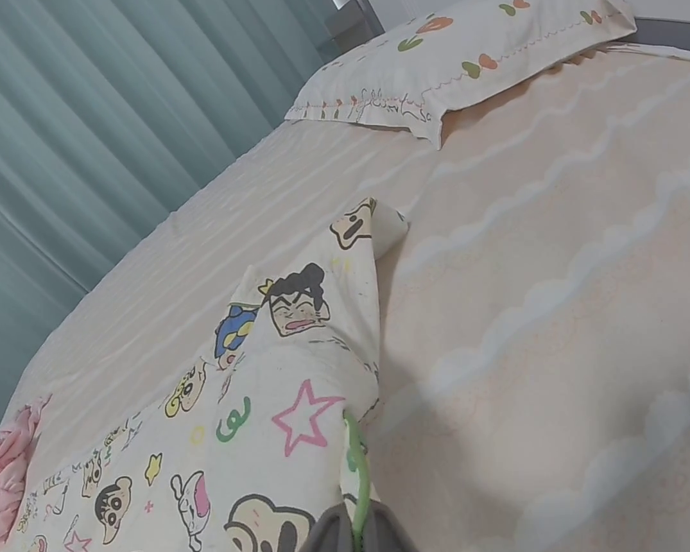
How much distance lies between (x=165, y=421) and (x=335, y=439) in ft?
0.64

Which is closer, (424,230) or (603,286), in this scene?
(603,286)

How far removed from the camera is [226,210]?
0.60 meters

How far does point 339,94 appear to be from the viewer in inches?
23.80

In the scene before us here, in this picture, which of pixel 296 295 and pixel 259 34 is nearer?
pixel 296 295

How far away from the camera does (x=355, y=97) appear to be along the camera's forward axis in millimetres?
524

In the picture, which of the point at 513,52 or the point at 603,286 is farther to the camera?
the point at 513,52

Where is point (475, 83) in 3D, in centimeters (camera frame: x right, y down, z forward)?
(13.7, -20.9, 32.3)

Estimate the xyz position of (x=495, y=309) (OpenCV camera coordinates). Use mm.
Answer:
(74, 15, 154)

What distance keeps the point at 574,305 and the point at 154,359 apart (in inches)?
14.56

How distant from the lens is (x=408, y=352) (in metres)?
0.16

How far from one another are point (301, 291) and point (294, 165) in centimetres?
42.2

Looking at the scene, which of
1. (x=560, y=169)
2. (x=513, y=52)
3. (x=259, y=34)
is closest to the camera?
(x=560, y=169)

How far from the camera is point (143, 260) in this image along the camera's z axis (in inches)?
30.73

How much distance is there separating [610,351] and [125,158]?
1.60 meters

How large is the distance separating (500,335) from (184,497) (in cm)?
19.5

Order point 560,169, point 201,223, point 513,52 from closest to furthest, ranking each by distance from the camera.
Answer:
point 560,169 → point 513,52 → point 201,223

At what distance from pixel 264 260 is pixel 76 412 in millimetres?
353

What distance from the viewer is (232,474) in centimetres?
10.0

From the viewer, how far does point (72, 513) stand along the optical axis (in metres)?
0.20

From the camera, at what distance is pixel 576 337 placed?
0.399ft

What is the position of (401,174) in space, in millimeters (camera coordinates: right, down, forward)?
(54, -99, 317)

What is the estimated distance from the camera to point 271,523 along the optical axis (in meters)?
0.08
